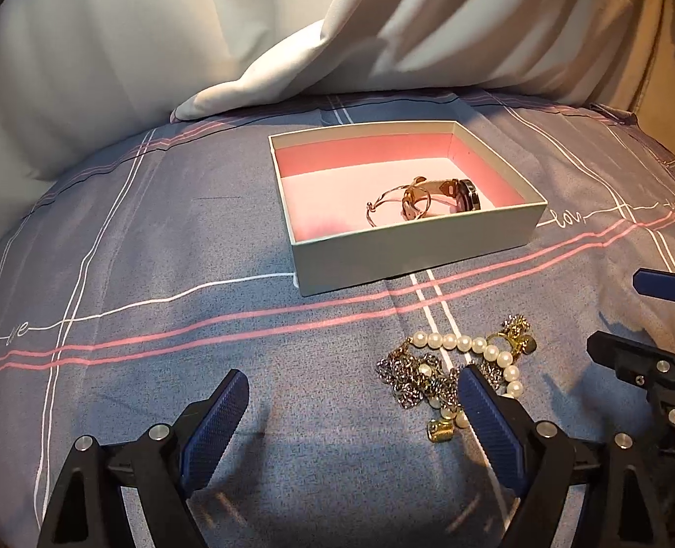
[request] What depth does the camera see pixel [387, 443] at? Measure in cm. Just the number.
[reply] 13.4
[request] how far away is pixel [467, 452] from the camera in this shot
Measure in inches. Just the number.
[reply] 4.9
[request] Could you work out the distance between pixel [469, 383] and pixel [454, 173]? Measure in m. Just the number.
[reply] 0.256
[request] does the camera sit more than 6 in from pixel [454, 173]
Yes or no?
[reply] Yes
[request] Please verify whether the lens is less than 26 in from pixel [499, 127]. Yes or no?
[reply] Yes
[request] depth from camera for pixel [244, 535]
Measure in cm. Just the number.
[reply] 10.0
